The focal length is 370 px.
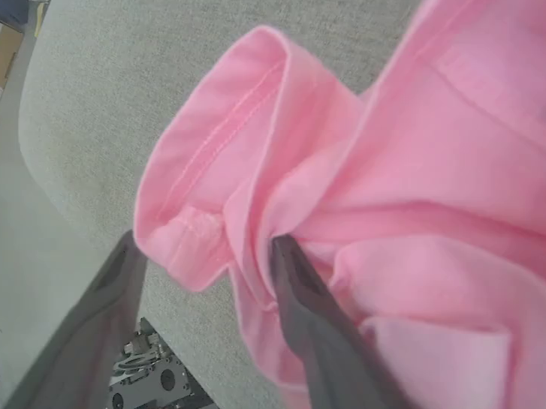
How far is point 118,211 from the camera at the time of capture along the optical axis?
0.726 feet

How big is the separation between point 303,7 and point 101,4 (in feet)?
0.639

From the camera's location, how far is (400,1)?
0.470ft

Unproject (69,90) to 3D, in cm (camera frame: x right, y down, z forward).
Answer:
(-16.5, -9.5, 27.7)

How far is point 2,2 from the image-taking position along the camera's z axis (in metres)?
1.019

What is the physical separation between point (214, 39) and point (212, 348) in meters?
0.161

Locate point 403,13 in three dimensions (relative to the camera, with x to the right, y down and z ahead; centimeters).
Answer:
(4.5, -6.7, 14.2)

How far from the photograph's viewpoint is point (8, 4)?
3.382 feet

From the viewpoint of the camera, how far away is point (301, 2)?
0.166 metres

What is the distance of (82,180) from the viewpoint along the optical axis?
24.9 cm

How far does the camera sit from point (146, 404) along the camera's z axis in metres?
0.463

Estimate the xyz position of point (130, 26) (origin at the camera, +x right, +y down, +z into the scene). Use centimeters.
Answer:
(-9.7, -12.3, 24.0)

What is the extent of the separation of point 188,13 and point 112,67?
0.254 feet

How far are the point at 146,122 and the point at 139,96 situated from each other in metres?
0.022

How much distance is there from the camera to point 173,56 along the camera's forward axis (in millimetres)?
207

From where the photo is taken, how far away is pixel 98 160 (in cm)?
24.0
